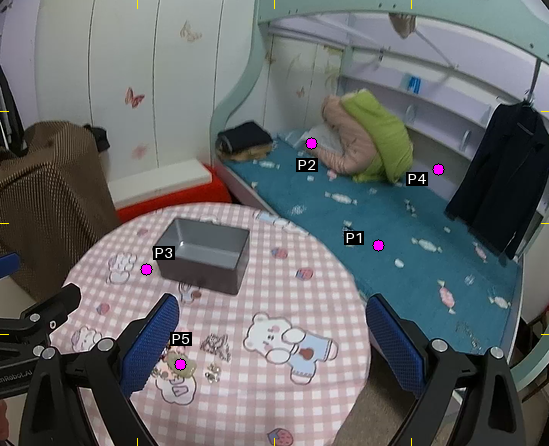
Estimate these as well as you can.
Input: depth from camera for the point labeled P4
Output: Roughly 136.3 centimeters
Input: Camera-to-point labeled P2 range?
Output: Roughly 152.9 centimeters
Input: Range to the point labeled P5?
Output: Roughly 25.8 centimeters
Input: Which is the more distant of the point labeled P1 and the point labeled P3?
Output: The point labeled P1
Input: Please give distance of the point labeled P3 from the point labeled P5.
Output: Roughly 20.0 centimeters
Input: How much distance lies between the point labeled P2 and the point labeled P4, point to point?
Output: Roughly 94.7 centimeters
